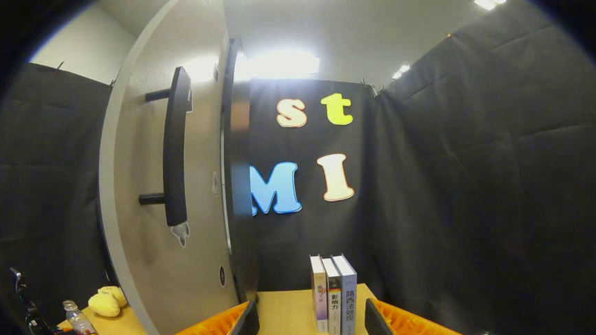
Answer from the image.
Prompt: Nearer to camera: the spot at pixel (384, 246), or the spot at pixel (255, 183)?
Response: The spot at pixel (384, 246)

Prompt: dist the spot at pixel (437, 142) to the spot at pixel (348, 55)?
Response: About 220.6 cm

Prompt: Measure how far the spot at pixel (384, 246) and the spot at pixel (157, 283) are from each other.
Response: About 100.6 cm

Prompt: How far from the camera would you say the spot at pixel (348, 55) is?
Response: About 239.3 cm

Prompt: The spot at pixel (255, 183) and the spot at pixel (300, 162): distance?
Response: About 26.5 cm

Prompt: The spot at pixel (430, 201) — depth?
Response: About 77.3 cm

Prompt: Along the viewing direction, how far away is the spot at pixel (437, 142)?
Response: About 77.1 cm

